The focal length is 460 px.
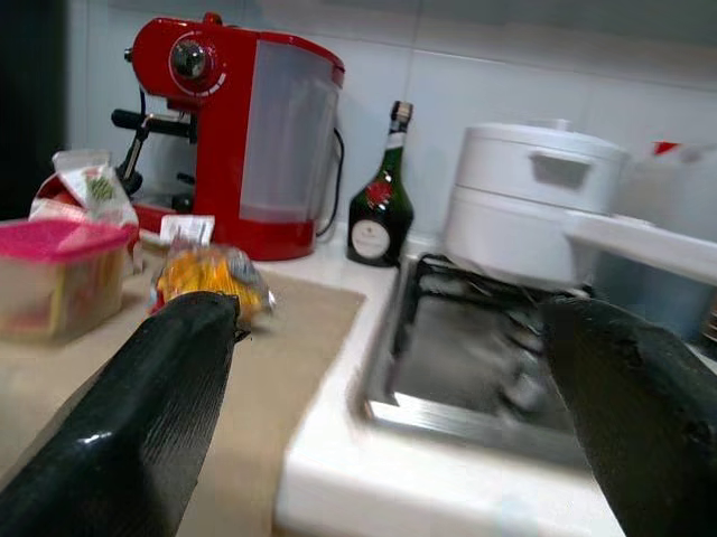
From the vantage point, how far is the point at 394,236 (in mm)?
656

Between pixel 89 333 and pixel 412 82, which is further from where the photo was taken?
pixel 412 82

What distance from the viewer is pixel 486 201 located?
0.511m

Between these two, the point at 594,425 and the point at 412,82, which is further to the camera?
the point at 412,82

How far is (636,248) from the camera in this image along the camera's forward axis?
416 mm

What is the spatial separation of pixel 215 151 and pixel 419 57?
1.187ft

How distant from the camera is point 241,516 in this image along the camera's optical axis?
0.747 ft

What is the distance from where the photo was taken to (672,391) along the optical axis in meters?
0.063

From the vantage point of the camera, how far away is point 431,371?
12.45 inches

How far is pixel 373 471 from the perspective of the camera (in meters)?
0.230

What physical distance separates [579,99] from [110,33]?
79.6 cm

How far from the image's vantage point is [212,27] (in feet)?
1.749

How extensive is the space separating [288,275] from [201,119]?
0.730 ft

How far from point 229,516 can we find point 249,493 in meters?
0.018

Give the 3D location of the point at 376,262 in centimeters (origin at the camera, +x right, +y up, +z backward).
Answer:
(3.1, -0.1, -66.4)

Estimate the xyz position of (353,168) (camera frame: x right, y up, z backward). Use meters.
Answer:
(-0.003, 0.152, -0.745)

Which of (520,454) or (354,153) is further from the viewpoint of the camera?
(354,153)

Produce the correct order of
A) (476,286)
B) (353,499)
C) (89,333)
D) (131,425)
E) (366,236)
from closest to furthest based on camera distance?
(131,425)
(353,499)
(89,333)
(476,286)
(366,236)

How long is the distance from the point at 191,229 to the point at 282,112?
18.5 centimetres

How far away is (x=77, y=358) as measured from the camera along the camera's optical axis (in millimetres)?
283

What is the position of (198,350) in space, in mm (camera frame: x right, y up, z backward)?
(-26, -15, -75)

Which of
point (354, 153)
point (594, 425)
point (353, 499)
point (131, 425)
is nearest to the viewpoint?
point (131, 425)

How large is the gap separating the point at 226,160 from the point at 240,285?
0.266 metres
